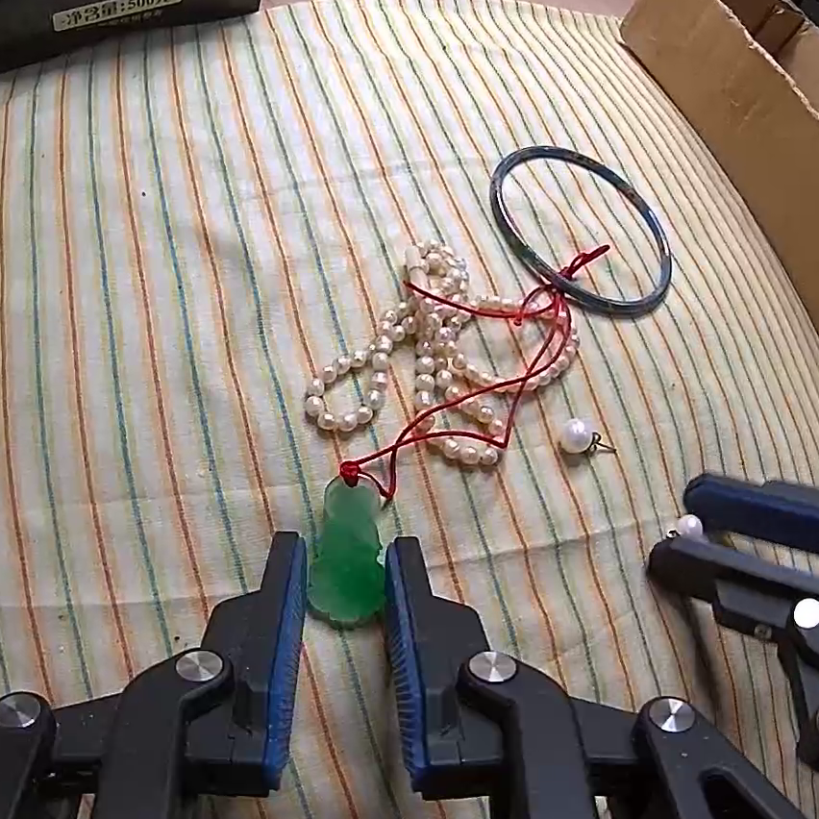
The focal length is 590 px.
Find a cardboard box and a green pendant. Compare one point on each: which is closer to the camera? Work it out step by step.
Cardboard box: at (741, 102), depth: about 18.3 cm
Green pendant: at (346, 583), depth: about 12.0 cm
Comparison: 12.0 < 18.3
Closer to the camera: green pendant
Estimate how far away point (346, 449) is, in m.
0.132
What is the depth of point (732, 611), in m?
0.111
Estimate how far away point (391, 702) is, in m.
0.114
